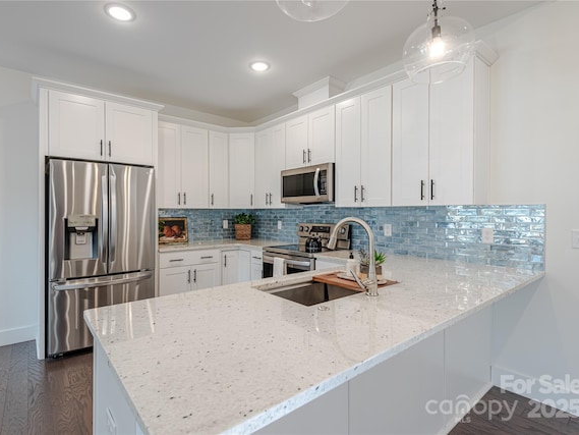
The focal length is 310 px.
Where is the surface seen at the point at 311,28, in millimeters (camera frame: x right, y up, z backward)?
(167, 1430, -2346)

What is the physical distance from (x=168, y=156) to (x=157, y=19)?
1.62 m

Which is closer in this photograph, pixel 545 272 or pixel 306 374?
pixel 306 374

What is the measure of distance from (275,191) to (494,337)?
8.38 feet

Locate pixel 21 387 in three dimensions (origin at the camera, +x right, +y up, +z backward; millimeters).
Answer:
(-1976, -1254, -2223)

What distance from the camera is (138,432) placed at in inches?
31.6

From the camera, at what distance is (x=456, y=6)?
7.14ft

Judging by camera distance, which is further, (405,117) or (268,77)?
(268,77)

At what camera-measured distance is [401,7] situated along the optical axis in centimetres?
213

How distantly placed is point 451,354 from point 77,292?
2989 millimetres

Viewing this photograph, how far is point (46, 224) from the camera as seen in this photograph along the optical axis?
103 inches

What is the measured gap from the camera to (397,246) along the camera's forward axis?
294 centimetres

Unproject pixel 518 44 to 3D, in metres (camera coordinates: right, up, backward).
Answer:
(1.62, 1.22, -2.24)

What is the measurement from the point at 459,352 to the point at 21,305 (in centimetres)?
390

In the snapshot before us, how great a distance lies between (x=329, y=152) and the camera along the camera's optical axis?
124 inches

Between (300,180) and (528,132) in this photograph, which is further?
(300,180)

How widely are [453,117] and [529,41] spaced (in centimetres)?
69

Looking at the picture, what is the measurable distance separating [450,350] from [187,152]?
331 centimetres

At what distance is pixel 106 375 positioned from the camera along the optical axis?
106 centimetres

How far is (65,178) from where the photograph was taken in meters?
2.64

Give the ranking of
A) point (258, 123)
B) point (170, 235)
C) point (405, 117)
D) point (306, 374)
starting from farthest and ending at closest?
point (258, 123) > point (170, 235) > point (405, 117) > point (306, 374)

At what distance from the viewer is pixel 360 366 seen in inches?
31.9

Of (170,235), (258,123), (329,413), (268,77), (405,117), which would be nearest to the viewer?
(329,413)
